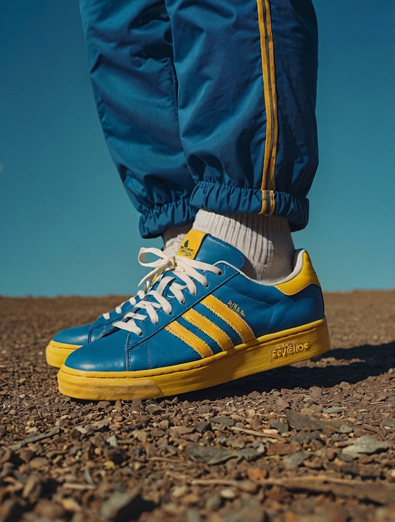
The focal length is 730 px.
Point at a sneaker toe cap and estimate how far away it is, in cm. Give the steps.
Position in the image: (100, 355)
Endpoints: (65, 365), (124, 348)
Apparent size = sqrt((124 - 65)^2 + (365 - 348)^2) = 61 px
Actual size ≈ 6.3 cm
Depth = focal length * actual size / apparent size = 730 * 6.3 / 61 = 75.4 cm
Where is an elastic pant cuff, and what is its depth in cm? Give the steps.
Position in the image: (251, 203)
Endpoints: (192, 193), (308, 211)
Apparent size = sqrt((308 - 192)^2 + (211 - 193)^2) = 117 px
Actual size ≈ 12.3 cm
Depth = focal length * actual size / apparent size = 730 * 12.3 / 117 = 76.7 cm
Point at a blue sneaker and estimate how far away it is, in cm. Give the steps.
Position in the image: (202, 328)
Endpoints: (58, 376), (319, 288)
Apparent size = sqrt((319 - 58)^2 + (376 - 288)^2) = 275 px
Actual size ≈ 29.0 cm
Depth = focal length * actual size / apparent size = 730 * 29.0 / 275 = 77.0 cm
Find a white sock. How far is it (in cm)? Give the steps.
Position in the image: (253, 241)
Endpoints: (198, 211), (292, 264)
Apparent size = sqrt((292 - 198)^2 + (264 - 211)^2) = 108 px
Actual size ≈ 11.8 cm
Depth = focal length * actual size / apparent size = 730 * 11.8 / 108 = 79.8 cm
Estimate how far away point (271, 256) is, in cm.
80.6
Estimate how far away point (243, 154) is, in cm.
74.8
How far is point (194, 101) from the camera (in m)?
0.772
